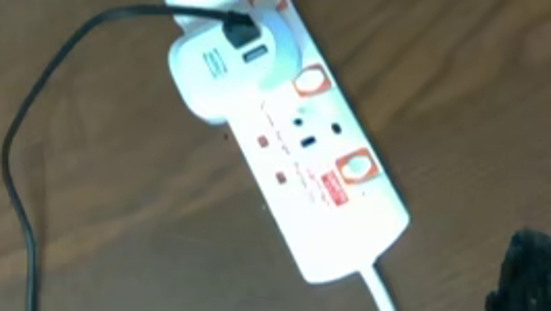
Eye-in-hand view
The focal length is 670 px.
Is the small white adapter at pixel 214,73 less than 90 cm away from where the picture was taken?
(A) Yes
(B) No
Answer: A
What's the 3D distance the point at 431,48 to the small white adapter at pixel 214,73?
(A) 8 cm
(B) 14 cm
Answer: B
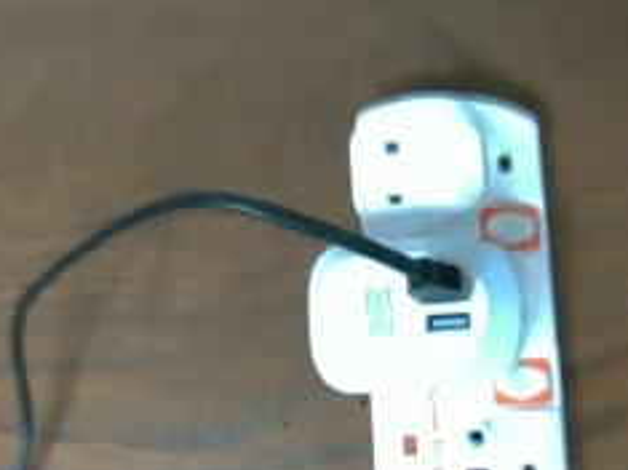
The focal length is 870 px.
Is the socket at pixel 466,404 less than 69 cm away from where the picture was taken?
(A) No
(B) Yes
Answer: B
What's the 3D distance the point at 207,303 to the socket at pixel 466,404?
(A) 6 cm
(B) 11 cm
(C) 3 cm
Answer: B
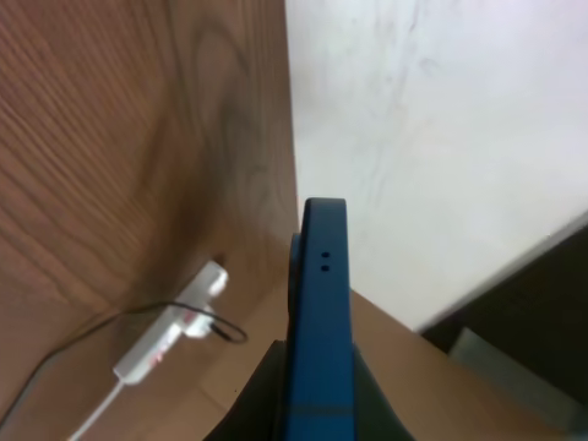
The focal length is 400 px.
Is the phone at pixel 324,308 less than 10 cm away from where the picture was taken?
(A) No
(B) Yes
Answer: B
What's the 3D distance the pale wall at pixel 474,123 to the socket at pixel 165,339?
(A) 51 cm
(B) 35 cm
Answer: A
